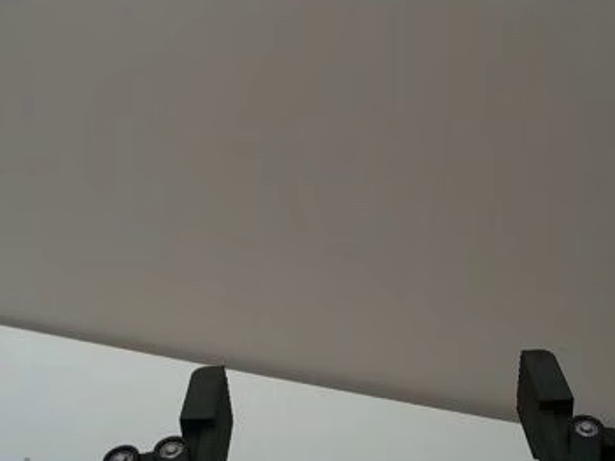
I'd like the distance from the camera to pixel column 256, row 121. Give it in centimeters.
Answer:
Around 40.3 cm.
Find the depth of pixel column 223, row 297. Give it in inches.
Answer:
That's 18.6 in.
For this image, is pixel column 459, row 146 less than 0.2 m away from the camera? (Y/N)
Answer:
N
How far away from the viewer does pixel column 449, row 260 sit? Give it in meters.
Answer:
It's about 0.404 m away.
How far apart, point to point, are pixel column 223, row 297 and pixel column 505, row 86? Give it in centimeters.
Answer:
It's about 23.4 cm.
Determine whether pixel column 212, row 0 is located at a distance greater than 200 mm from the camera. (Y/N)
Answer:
Y
